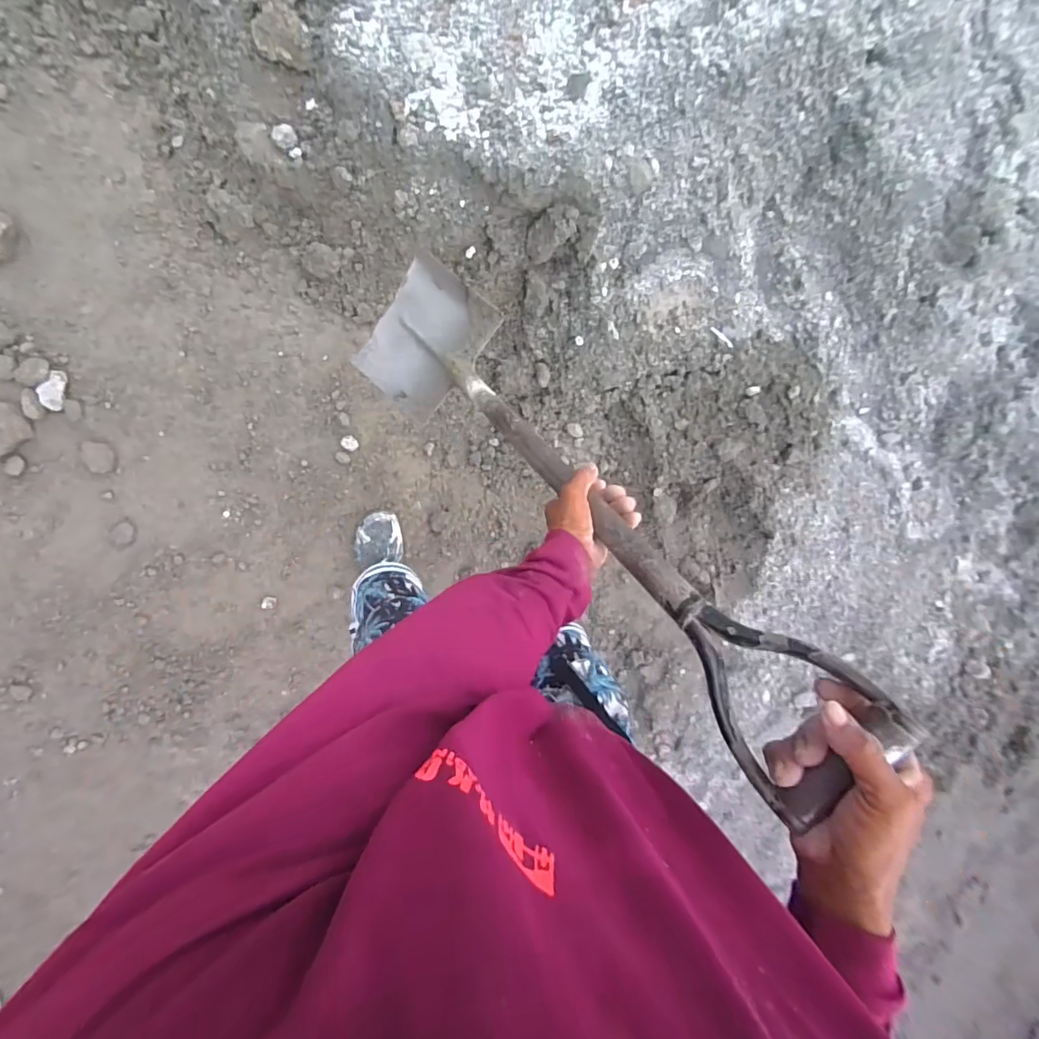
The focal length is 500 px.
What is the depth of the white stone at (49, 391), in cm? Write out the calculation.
Edges: (54, 369), (54, 412)
True span ≈ 9.1 cm
Span in the image = 412 − 369 = 43 px
Depth = focal length × true span / span in the image = 500 × 9.1 / 43 = 105.8 cm
